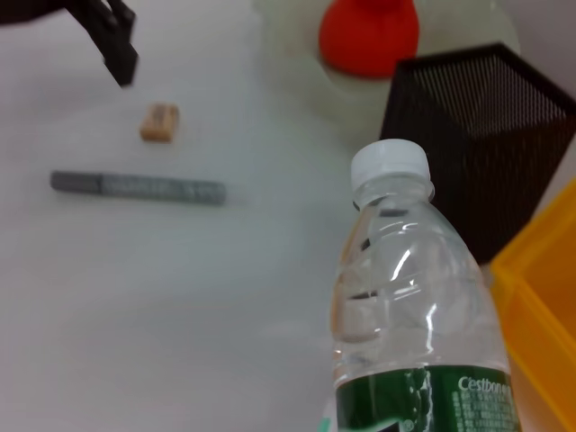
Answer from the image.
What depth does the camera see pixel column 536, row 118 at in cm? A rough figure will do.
About 30 centimeters
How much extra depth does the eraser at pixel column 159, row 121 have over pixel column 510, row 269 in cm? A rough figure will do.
About 15 centimeters
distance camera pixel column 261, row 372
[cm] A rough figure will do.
About 28 centimeters
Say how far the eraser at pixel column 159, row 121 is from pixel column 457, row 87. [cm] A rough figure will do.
About 21 centimeters
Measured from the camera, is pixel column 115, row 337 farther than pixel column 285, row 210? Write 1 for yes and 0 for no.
0
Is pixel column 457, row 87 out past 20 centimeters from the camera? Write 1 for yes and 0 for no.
1
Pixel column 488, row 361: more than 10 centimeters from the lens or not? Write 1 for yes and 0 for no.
1
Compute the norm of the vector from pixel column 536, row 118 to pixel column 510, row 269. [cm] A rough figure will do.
About 10 centimeters
